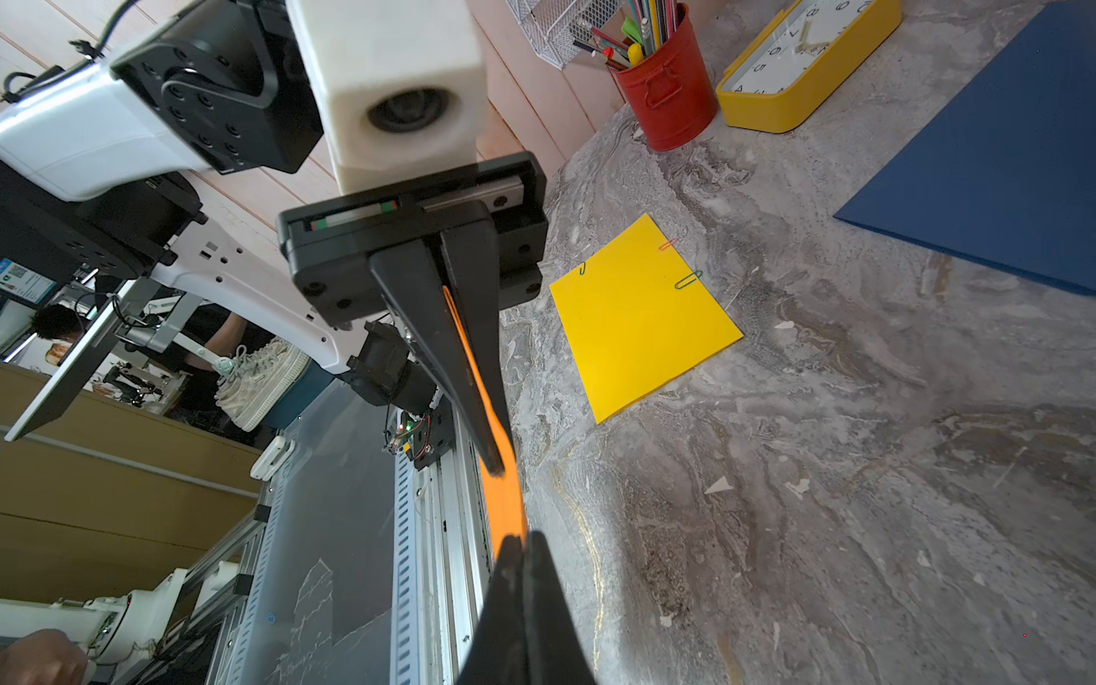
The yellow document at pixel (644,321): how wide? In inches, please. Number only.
6.0
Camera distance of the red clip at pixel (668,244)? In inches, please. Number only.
17.0
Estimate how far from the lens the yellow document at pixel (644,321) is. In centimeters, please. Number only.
40.2
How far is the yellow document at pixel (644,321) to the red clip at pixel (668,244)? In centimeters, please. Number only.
9.4
